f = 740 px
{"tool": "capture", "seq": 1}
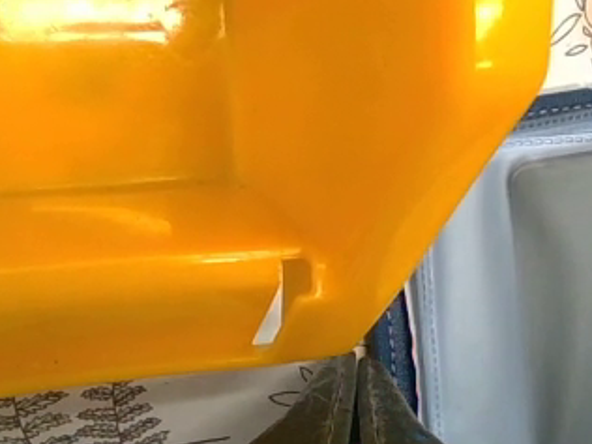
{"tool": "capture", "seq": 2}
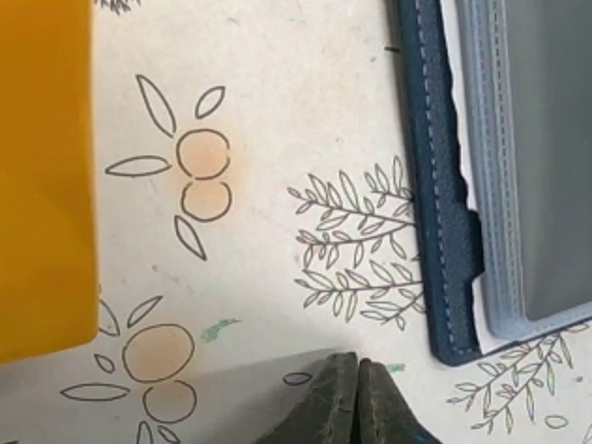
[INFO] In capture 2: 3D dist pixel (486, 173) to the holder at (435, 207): 12 mm.
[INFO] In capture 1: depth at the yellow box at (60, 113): 124 mm.
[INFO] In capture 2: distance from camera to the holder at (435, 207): 146 mm.
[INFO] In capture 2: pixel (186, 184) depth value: 132 mm.
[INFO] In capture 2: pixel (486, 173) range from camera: 142 mm.
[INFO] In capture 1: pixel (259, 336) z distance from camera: 104 mm.
